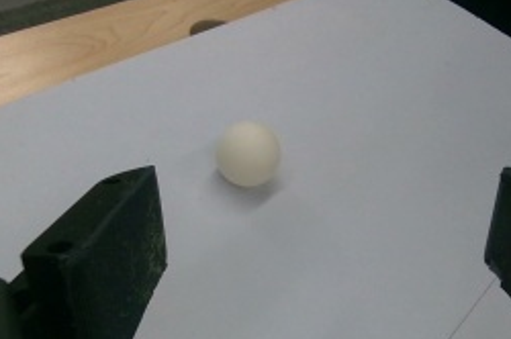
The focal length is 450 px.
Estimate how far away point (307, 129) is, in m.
0.33
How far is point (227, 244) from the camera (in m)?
0.26
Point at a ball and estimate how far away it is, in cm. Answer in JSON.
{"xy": [248, 152], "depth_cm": 25.9}
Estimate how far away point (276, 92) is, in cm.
34.6
